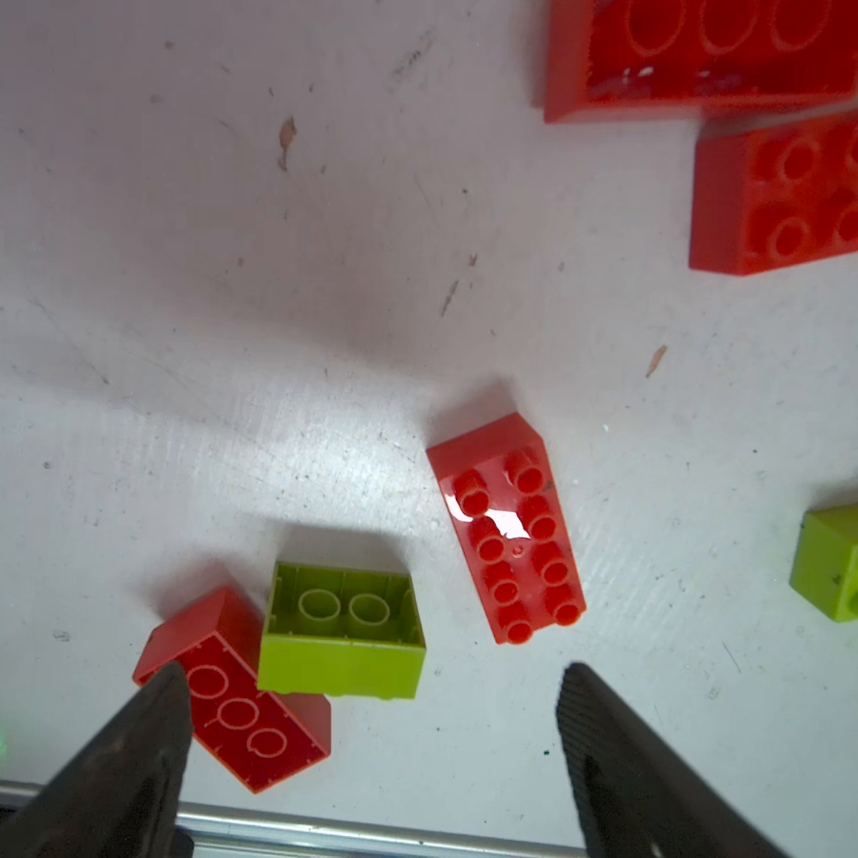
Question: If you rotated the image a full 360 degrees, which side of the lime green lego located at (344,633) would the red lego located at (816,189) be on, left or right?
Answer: right

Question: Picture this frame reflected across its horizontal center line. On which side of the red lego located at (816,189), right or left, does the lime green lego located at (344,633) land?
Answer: left

